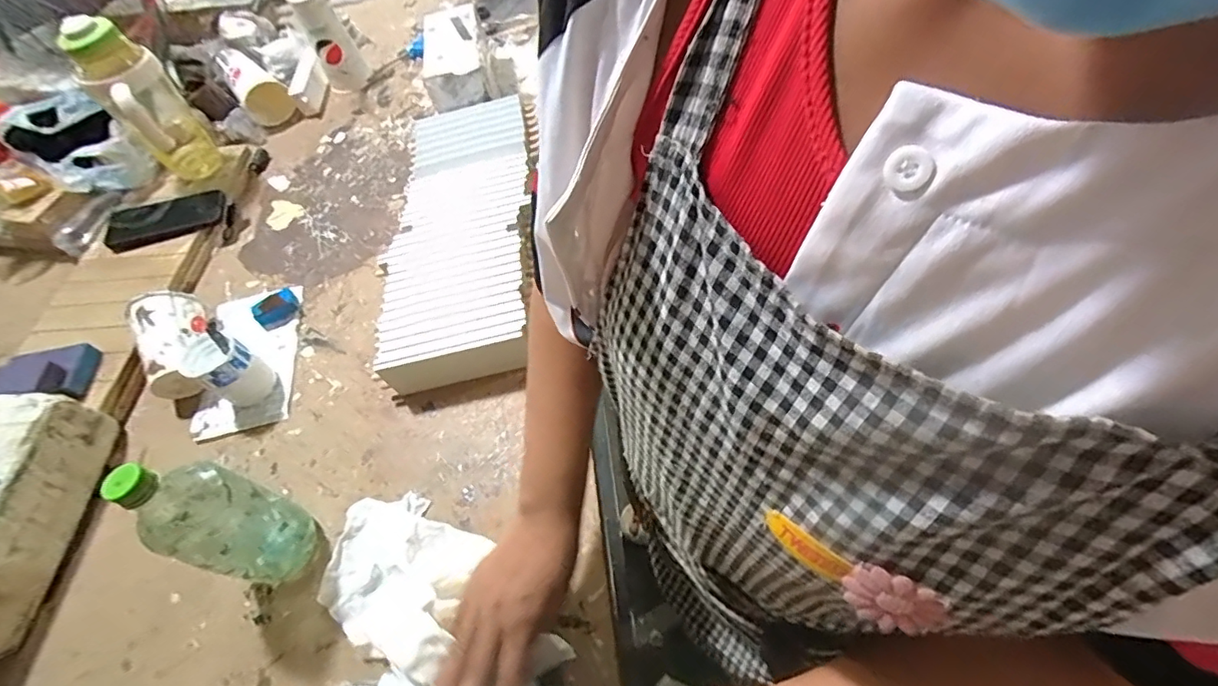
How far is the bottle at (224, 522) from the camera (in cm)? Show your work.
Endpoints: (101, 483), (315, 555)
Real size ≈ 21.4 cm
Size in pixels = √((315 − 101)² + (555 − 483)²) = 226 px
Focal length ≈ 540 px
Distance from the camera = focal length × real size ÷ size in pixels = 540 × 21.4 ÷ 226 = 51.1 cm
